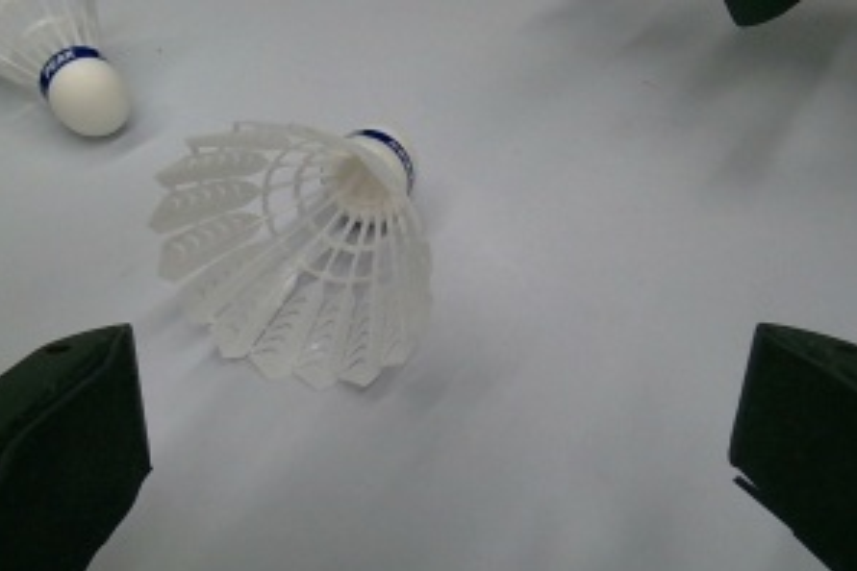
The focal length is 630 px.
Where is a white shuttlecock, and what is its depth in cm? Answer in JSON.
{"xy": [307, 315], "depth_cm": 16.7}
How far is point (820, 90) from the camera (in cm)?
23.9
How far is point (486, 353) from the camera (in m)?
0.159
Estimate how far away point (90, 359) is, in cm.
7.4
